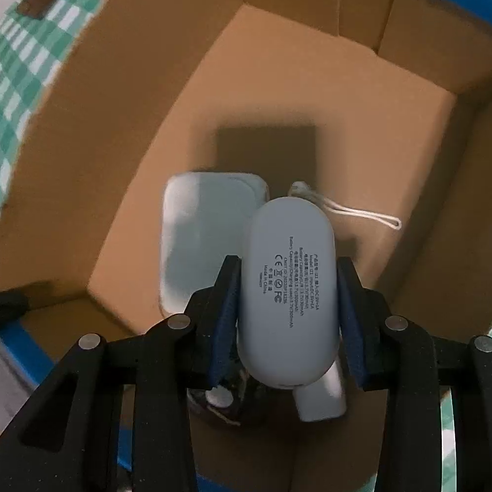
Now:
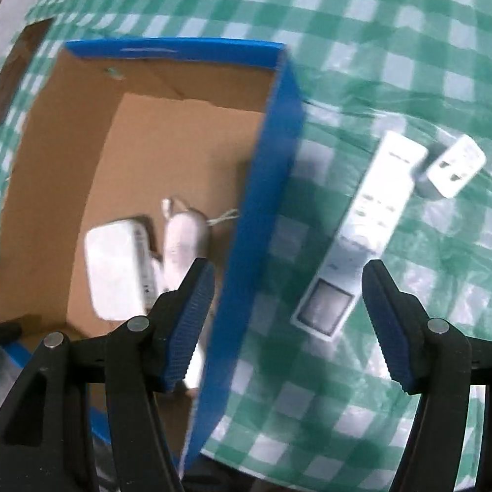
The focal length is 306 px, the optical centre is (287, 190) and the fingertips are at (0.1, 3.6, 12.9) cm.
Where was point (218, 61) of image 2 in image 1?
[476, 15]
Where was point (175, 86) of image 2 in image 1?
[344, 16]
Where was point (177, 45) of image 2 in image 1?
out of view
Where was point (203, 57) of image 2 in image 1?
out of view
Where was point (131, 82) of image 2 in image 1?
out of view
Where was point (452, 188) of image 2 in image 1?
out of view
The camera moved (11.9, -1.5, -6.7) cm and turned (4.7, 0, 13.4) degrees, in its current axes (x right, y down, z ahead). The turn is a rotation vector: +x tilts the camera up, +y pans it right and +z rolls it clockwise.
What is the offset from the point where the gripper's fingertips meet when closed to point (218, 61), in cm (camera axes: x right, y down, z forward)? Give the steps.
Match in image 1: (476, 15)
Lens distortion: too large to triangulate
Depth by eye ≈ 19.7 cm
Right of the camera ≈ -4.9 cm
Down from the camera ≈ -9.1 cm
From the fingertips = (right, down, depth) − fingertips = (-4.9, -9.1, 19.7) − (0.1, 3.6, 12.9) = (-5.0, -12.7, 6.8) cm
Between the fingers? no
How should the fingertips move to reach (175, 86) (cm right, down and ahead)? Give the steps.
Match in image 1: (344, 16)
Lens distortion: too large to triangulate
Depth by eye ≈ 26.3 cm
Right of the camera ≈ -10.5 cm
Down from the camera ≈ -9.8 cm
From the fingertips = (right, down, depth) − fingertips = (-10.5, -9.8, 26.3) − (0.1, 3.6, 12.9) = (-10.6, -13.4, 13.4) cm
Between the fingers? no
